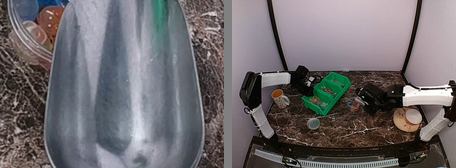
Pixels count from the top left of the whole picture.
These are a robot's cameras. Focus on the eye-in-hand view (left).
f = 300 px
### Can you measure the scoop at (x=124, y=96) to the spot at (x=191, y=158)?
~3.4 centimetres

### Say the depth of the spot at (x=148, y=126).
~10.9 centimetres

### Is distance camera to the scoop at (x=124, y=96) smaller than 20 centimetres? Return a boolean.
true

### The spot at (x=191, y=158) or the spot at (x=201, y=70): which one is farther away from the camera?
the spot at (x=201, y=70)

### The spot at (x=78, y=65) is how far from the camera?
~11.7 centimetres

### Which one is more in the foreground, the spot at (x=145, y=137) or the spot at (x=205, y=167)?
the spot at (x=145, y=137)

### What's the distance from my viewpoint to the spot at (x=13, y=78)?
~22.1 centimetres

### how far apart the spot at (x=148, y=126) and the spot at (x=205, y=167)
~20.2 centimetres

